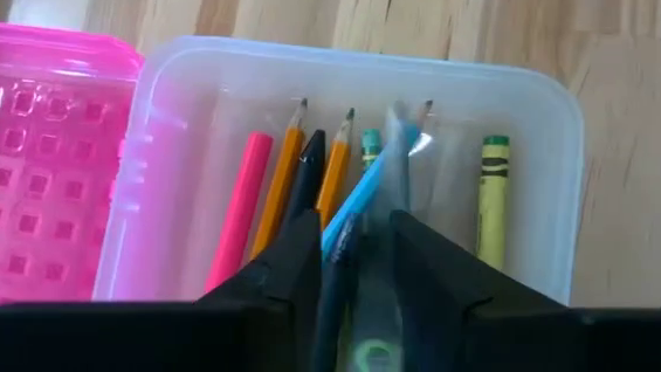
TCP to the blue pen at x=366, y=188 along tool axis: 2.4 centimetres.
